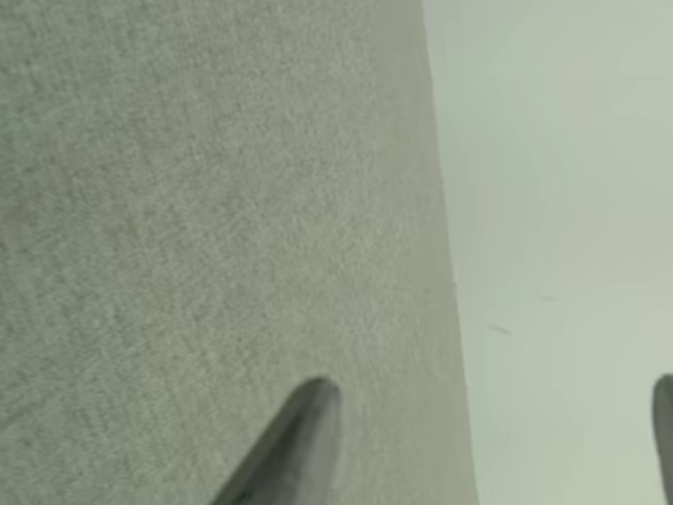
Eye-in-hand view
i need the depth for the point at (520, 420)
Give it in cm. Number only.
63.7

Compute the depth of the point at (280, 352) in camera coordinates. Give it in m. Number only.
0.234

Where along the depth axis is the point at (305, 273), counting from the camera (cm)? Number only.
25.2

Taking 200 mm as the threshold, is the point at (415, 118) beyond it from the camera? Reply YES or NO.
YES.

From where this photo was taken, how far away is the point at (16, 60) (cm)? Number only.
16.0

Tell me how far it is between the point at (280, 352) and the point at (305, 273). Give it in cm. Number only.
3.0

